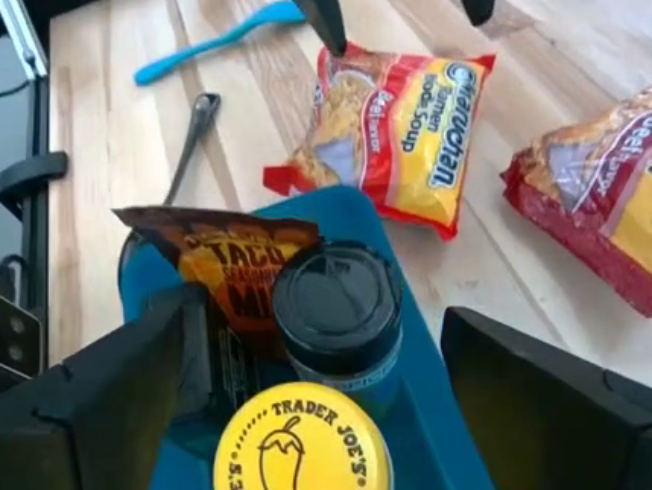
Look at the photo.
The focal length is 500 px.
Measured from the camera, the farther of the round yellow lid at (301, 457) and the black lid at (338, 286) is the black lid.
The physical width of the black lid at (338, 286) comes out to 4.1 cm.
The brown taco seasoning packet at (227, 248) has a depth from the camera of 19.8 cm.
